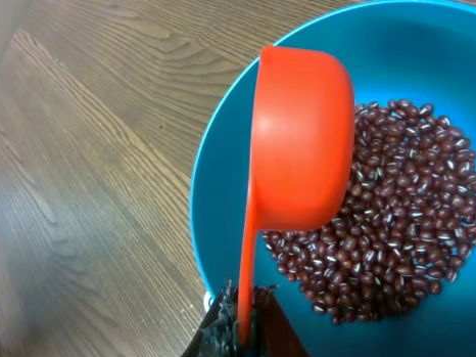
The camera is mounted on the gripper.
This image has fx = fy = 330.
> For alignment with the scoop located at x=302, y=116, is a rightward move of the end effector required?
Yes
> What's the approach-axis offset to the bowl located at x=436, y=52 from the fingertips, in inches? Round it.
4
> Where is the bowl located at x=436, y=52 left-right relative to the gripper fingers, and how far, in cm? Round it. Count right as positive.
9
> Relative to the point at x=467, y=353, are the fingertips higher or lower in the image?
Higher
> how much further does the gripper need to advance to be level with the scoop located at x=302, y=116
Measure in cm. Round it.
2
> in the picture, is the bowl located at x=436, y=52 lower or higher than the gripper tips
Higher
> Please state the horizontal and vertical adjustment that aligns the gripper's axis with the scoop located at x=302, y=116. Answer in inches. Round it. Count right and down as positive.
1, -2
